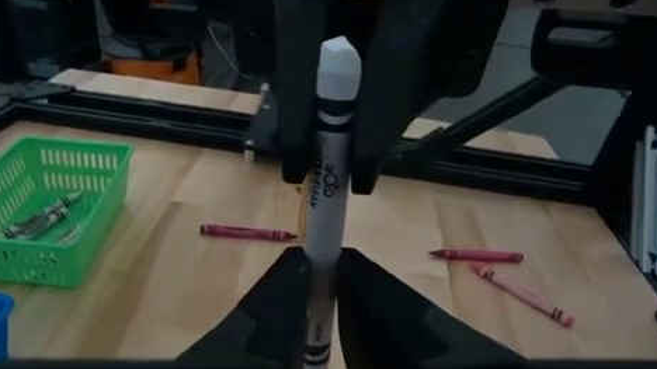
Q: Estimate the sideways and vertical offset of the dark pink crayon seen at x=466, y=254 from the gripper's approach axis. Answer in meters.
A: Move the gripper 0.161 m right and 0.149 m down.
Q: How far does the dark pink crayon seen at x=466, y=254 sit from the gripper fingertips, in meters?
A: About 0.366 m straight-line.
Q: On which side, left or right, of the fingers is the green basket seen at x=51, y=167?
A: left
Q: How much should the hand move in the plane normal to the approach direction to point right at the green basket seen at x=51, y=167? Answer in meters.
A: To center the green basket seen at x=51, y=167 on the tool axis, the gripper moves 0.245 m left and 0.074 m down.
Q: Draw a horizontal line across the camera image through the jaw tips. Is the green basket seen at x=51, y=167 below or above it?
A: The green basket seen at x=51, y=167 appears above the jaw tips in the camera image.
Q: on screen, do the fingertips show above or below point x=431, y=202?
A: In the picture, the fingertips are below point x=431, y=202.
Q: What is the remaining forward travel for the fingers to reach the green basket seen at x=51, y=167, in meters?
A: 0.334 m forward.
